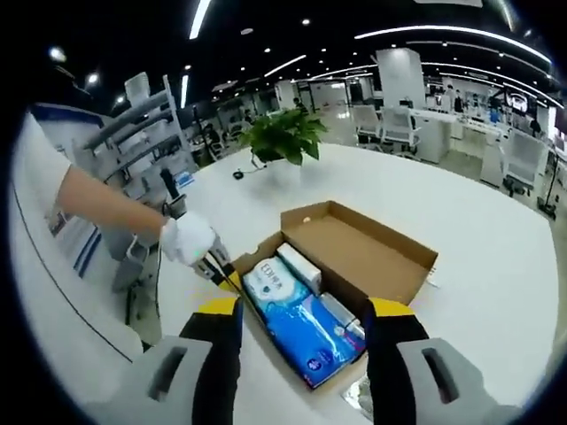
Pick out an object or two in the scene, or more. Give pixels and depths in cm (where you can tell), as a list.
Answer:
- brown shoe box [355,257]: 32.7 cm
- white table [495,257]

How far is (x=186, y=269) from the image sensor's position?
1.631 feet

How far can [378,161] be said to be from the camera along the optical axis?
846 millimetres

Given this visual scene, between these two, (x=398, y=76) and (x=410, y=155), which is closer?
(x=410, y=155)

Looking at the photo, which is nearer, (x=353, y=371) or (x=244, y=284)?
(x=353, y=371)

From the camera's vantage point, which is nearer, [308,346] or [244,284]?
[308,346]

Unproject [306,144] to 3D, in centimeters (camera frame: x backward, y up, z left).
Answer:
(-70.3, 28.4, -3.9)

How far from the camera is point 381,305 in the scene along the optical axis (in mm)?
91

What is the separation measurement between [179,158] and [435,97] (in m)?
6.132

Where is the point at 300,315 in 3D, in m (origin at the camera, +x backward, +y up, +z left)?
(-0.268, -0.158, -0.006)

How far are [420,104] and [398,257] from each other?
5.403m

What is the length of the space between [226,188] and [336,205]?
2.377 ft

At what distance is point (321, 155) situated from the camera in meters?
1.081

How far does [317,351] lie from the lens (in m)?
0.212

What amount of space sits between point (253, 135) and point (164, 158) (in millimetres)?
2110

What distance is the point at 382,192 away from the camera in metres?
0.614

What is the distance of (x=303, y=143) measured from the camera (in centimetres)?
69.8

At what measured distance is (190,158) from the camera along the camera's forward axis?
7.160ft
